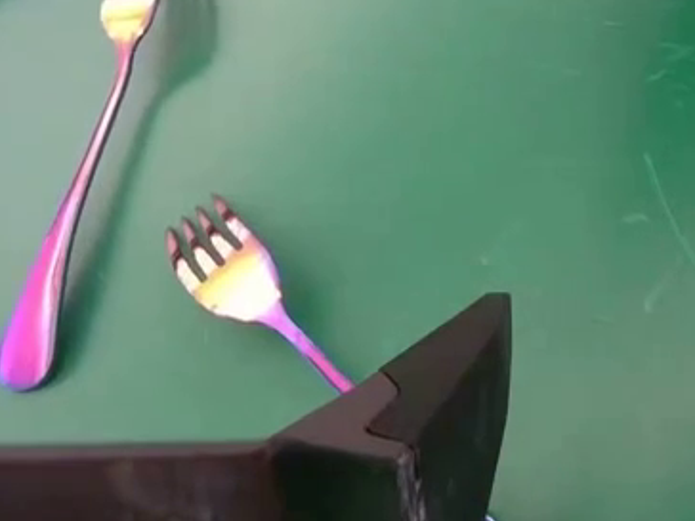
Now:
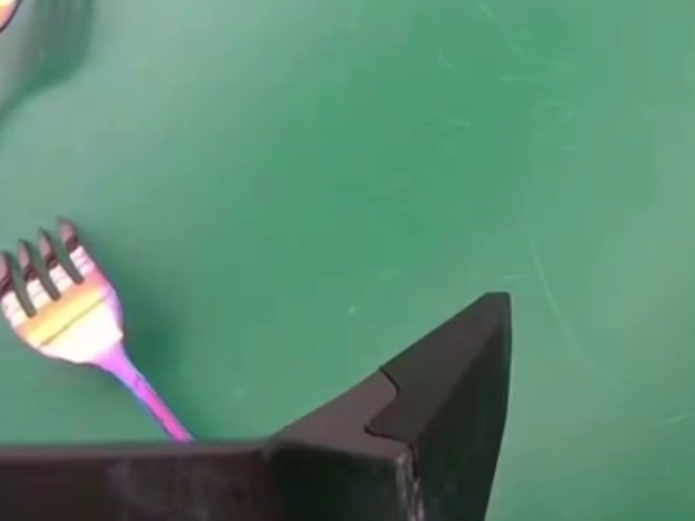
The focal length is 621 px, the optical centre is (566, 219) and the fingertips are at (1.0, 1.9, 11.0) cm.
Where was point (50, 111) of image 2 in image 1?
[194, 100]
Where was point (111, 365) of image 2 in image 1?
[274, 322]
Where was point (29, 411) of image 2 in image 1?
[210, 365]
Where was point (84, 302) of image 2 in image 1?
[245, 266]
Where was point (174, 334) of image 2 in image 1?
[327, 293]
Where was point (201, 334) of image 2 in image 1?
[349, 291]
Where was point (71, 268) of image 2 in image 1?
[231, 237]
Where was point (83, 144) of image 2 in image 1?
[225, 126]
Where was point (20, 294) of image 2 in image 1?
[190, 263]
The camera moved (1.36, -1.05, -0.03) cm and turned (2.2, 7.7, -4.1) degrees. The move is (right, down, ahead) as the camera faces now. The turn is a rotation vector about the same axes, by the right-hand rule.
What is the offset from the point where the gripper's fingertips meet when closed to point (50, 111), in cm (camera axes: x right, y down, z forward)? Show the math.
Same point in image 1: (194, 100)
Lens distortion: small, but the point shifts too little to triangulate reliably
Estimated depth ≈ 23.3 cm
Right of the camera ≈ -19.7 cm
Down from the camera ≈ -4.1 cm
Offset = (right, down, depth) - fingertips = (-19.7, -4.1, 23.3) - (1.0, 1.9, 11.0) = (-20.7, -6.0, 12.3) cm
Would the fingertips close on that exact spot? no
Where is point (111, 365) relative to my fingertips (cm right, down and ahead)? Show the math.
Same point in image 1: (274, 322)
Lens distortion: too large to triangulate
Estimated depth ≈ 17.4 cm
Right of the camera ≈ -12.9 cm
Down from the camera ≈ 4.1 cm
Offset = (right, down, depth) - fingertips = (-12.9, 4.1, 17.4) - (1.0, 1.9, 11.0) = (-13.9, 2.2, 6.4) cm
Would the fingertips close on that exact spot? no
